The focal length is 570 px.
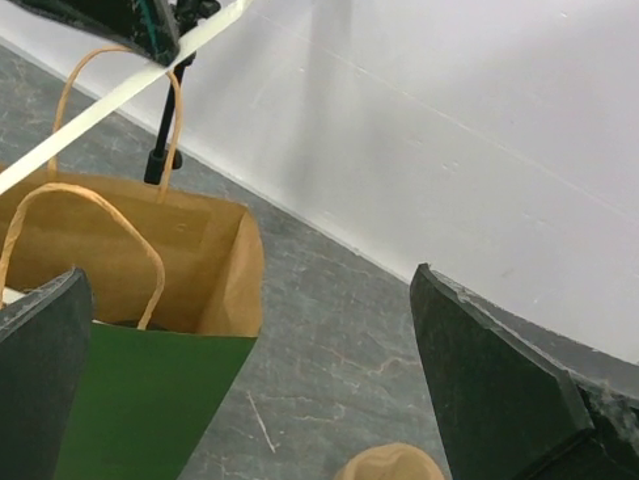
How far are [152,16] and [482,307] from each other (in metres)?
0.198

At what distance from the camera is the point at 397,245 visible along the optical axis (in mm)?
830

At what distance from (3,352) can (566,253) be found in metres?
0.750

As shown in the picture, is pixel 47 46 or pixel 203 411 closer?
pixel 203 411

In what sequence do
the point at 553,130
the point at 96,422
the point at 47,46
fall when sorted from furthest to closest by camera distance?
the point at 47,46 → the point at 553,130 → the point at 96,422

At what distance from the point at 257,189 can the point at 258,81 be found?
0.163 meters

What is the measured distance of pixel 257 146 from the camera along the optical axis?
82.1 cm

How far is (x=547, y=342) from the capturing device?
0.101 metres

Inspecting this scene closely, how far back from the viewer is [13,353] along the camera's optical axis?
0.097 meters

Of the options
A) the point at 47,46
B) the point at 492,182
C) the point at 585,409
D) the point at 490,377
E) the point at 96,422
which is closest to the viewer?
the point at 585,409

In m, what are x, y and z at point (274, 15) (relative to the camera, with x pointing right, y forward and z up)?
(-0.058, 0.705, 0.285)

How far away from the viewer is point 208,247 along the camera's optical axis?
1.410 ft

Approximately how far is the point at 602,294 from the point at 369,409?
0.342 meters

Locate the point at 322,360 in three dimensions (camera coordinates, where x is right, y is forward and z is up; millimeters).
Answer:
(2, 683, -142)

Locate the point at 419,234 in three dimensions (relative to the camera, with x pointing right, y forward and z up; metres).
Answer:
(0.136, 0.807, 0.009)

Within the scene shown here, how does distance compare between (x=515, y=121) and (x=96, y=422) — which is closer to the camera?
(x=96, y=422)

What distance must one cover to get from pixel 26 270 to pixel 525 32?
551 mm

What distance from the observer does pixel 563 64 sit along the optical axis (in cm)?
63.1

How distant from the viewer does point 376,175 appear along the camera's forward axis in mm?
781

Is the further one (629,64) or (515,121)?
(515,121)

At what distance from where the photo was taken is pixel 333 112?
751 mm

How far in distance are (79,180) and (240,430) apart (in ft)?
1.076

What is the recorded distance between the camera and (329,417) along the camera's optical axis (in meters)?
0.634
